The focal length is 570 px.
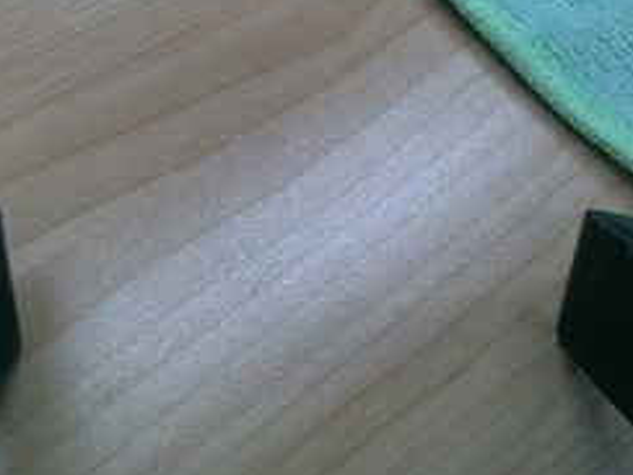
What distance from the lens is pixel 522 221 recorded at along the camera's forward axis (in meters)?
0.111

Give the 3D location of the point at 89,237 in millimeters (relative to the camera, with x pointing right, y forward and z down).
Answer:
(-42, 100, 0)

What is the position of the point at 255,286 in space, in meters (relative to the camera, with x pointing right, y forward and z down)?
(-0.011, 0.100, 0.009)

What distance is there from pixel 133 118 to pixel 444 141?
0.205 feet

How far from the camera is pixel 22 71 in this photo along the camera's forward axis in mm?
112

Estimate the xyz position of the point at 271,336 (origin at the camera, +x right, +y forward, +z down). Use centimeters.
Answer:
(-0.8, 9.7, 1.7)

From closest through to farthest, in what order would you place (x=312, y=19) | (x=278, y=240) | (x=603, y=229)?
(x=603, y=229) → (x=278, y=240) → (x=312, y=19)

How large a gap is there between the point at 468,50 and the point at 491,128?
0.065 ft

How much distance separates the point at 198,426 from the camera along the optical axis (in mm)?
90

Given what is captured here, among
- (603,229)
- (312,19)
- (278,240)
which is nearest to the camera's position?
(603,229)

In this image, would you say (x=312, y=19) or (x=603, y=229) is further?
(x=312, y=19)

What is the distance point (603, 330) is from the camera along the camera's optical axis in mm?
84

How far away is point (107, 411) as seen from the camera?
0.089 m

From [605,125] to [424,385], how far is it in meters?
0.066

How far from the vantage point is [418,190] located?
0.111 metres

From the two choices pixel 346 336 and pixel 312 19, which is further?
pixel 312 19

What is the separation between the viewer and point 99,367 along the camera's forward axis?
3.59 inches

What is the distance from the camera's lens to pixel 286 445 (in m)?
0.090

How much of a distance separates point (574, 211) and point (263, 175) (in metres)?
0.060

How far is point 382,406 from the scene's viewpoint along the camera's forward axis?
0.311 feet

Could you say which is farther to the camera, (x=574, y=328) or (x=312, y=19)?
(x=312, y=19)

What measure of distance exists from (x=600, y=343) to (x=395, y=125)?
55 millimetres

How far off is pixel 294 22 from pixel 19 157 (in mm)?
65
